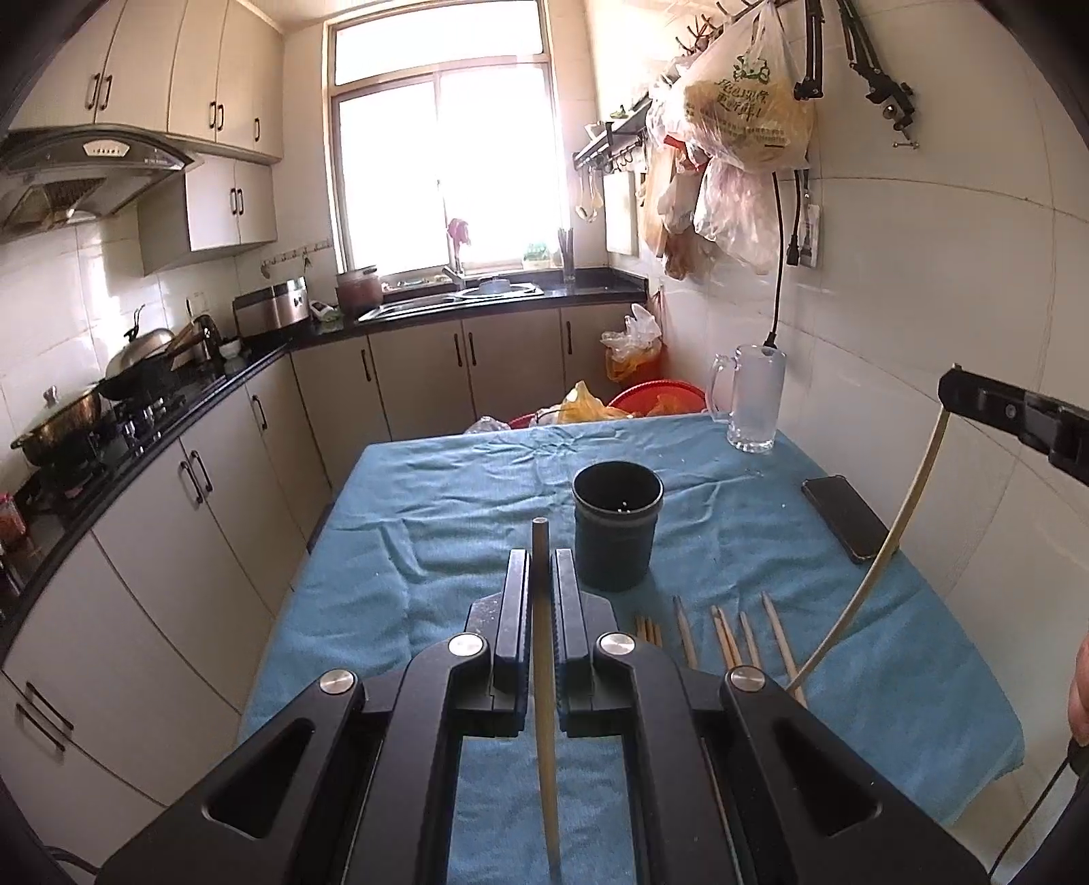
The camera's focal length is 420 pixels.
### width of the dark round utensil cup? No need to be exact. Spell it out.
Three inches

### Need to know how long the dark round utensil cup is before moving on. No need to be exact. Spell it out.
Five inches

